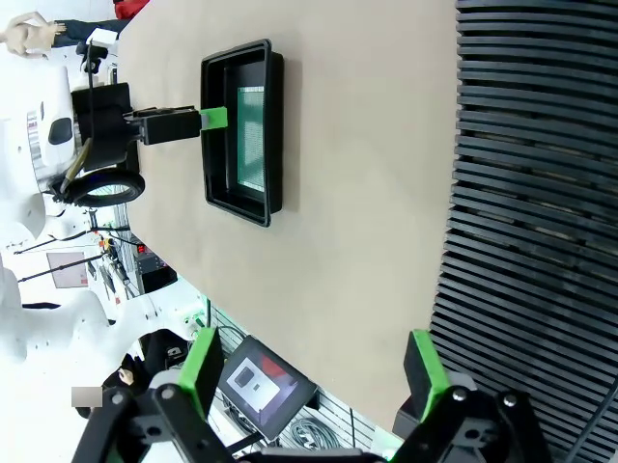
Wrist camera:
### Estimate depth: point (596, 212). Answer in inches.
~5.5 in.

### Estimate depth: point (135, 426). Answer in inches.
~3.3 in.

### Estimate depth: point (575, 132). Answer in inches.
~5.5 in.

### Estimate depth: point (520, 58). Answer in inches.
~6.0 in.

